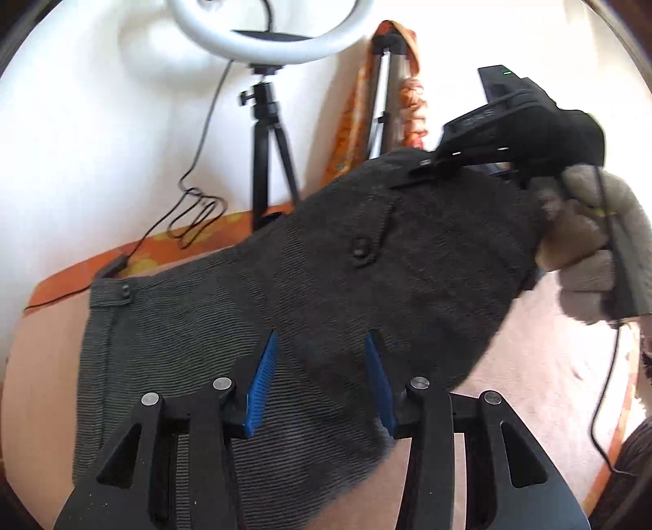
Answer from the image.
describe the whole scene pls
A dark grey textured garment with buttons lies across a pinkish surface with orange patterned edging, against a white wall. A gloved hand on the right holds a black device over the fabric, and black gripper fingers with blue tips reach in from the bottom. A black tripod, a white ring and a loose black cable are at the back.
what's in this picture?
A dark grey garment on a pinkish surface, with a gloved hand holding a black gripper device at one end of it and two blue-tipped gripper fingers in the foreground.
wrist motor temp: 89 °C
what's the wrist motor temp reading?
89 °C
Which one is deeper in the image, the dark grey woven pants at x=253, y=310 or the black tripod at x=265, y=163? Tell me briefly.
The black tripod, by depth.
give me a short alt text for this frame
Dark grey garment being handled with black grippers on a pinkish surface.
